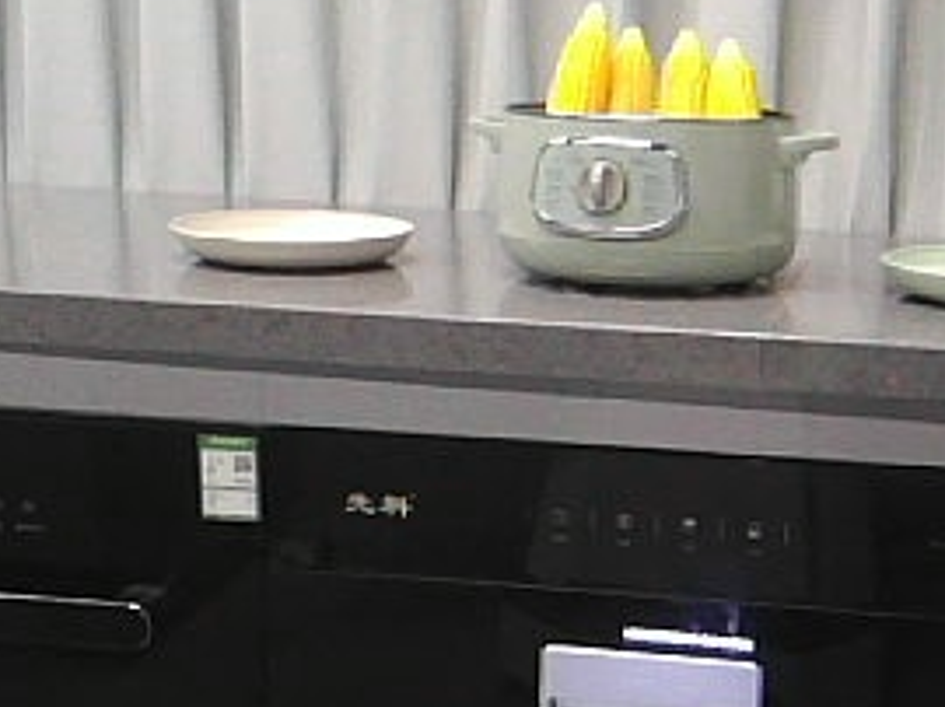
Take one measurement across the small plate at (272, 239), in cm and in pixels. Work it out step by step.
True size ≈ 17.4 cm
Opposite edges: (180, 239), (404, 239)
Apparent size = 404 − 180 = 224 px
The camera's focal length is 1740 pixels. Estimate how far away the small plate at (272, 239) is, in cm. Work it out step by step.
Depth = focal length × true size / apparent size = 1740 × 17.4 / 224 = 135.2 cm
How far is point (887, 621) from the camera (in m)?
1.244
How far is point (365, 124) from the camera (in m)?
1.849
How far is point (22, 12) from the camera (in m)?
1.877
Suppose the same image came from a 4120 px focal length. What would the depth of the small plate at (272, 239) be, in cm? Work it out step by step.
Depth = focal length × true size / apparent size = 4120 × 17.4 / 224 = 320.0 cm
